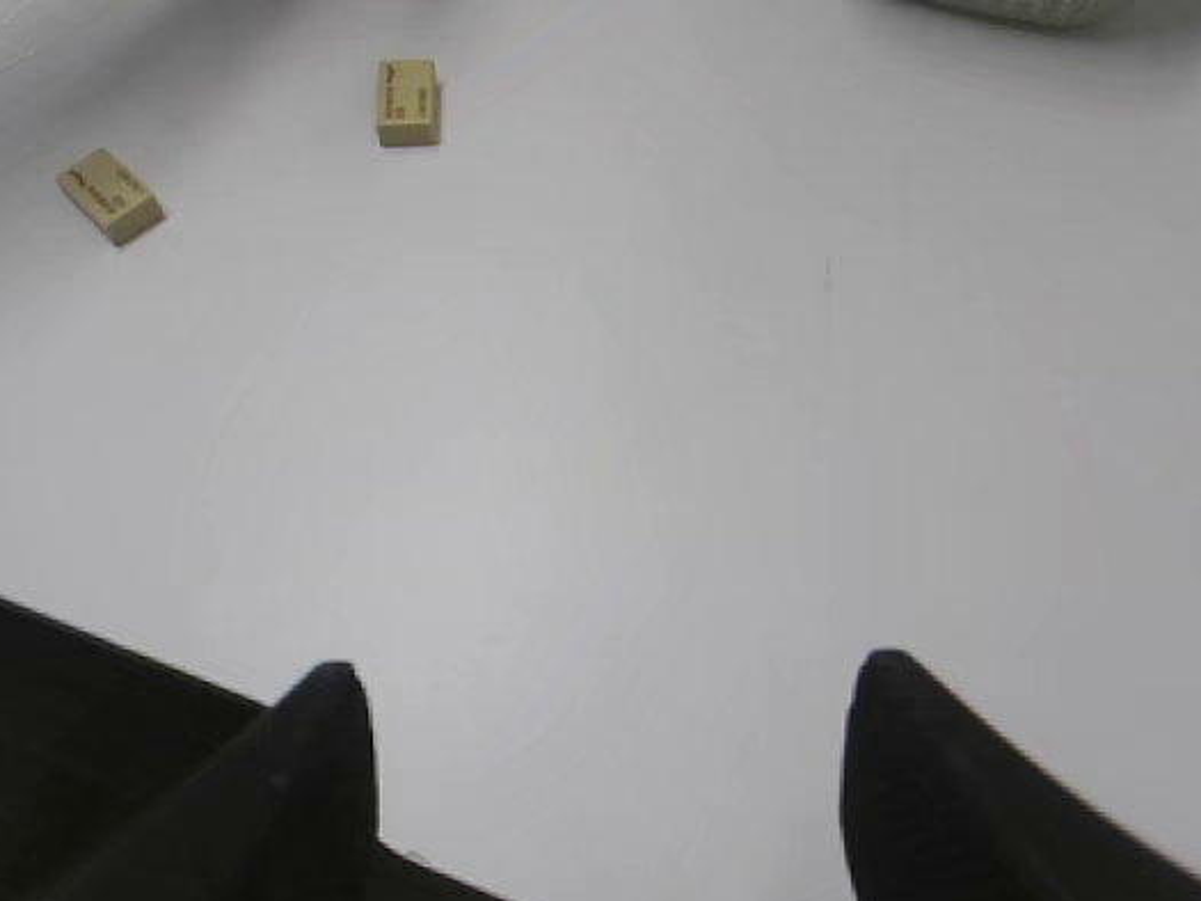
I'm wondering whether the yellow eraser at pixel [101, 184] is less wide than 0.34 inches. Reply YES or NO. NO
